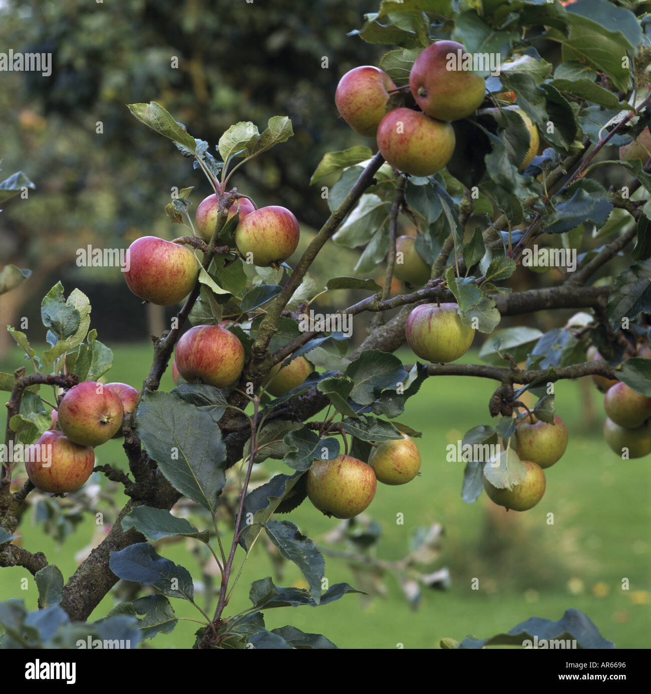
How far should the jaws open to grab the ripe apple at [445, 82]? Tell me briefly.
Roughly 7.0 cm.
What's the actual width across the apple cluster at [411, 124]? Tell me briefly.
Just about 12.6 cm.
